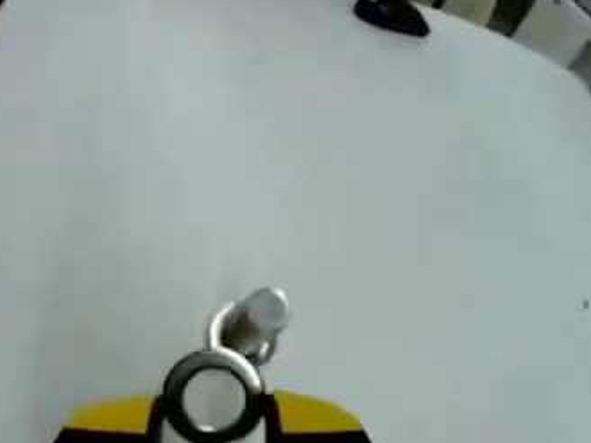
- distance from the point at x=493, y=382 to the point at x=95, y=232? (Unit: millimeters) A rough figure will do.
= 293
- What margin of depth does the point at x=493, y=382 have over the point at x=8, y=158? (Unit: millimeters) A rough figure will do.
= 36
- Distance, the point at x=231, y=345 to the point at x=8, y=158? (Unit: millimeters) A rough figure will do.
= 195
- Distance of the point at x=231, y=345 from the lens? (Unit: millimeters) A rough figure will do.
= 173
- Depth estimate for the point at x=376, y=146, please. (Unit: millimeters) A rough figure will do.
= 306
- Along the viewing direction, how far away is the point at x=95, y=232? (Unit: millimeters) A rough figure will do.
= 199
- Find the distance between the point at x=235, y=205 and the point at x=33, y=142. (Unit: millimeters) A rough figure will do.
= 150
